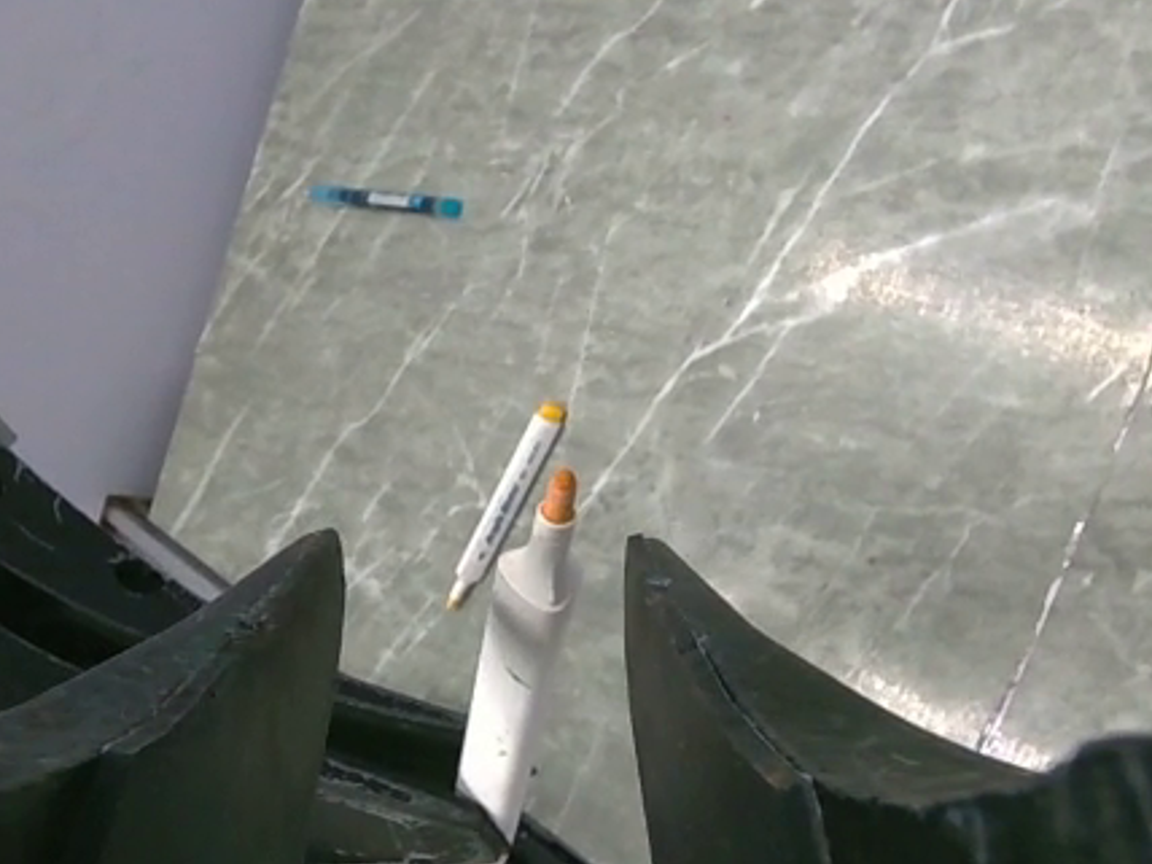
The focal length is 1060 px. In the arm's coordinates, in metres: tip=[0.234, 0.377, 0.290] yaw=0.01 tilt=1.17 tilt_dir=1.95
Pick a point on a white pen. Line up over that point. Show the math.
White pen: pixel (534, 450)
Going straight down, the gripper lands at: (508, 566)
Gap right in the image ~ -0.205 m, after correcting for the viewing angle (in raw pixels, the point is right of the landing spot)
Gap up in the image ~ 0.065 m
Image right, in the arm's axes = (cos(yaw), sin(yaw)) = (cos(0.01), sin(0.01)) = (1.000, 0.010)
Image up, in the arm's axes = (-sin(yaw), cos(yaw)) = (-0.010, 1.000)
Move = gap right * image right + gap up * image up = -0.205 * (1.000, 0.010) + 0.065 * (-0.010, 1.000) = (-0.206, 0.063) m
New position = tip + move = (0.234, 0.377) + (-0.206, 0.063) = (0.028, 0.440) m
Distance to move = sqrt((-0.206)**2 + 0.063**2) = 0.215 m
Lined up before moving (within 0.02 m)? 0.215 >= 0.02, so no
